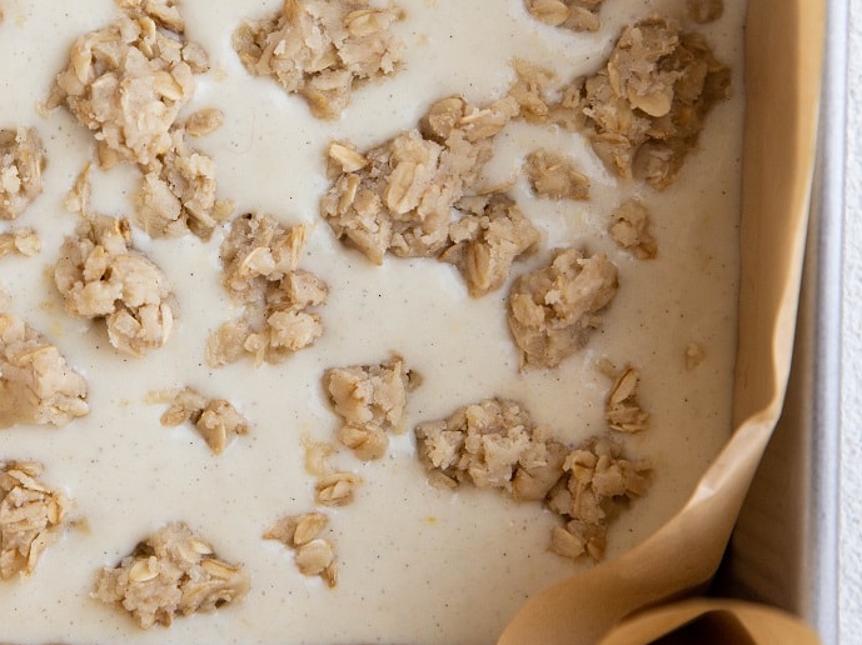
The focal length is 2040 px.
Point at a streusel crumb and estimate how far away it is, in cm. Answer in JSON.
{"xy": [320, 49], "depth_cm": 34.5}
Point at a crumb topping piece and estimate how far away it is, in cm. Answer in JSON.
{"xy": [424, 189], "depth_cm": 34.3}
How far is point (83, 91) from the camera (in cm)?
34.5
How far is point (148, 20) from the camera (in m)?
0.35
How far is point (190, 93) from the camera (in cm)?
34.7
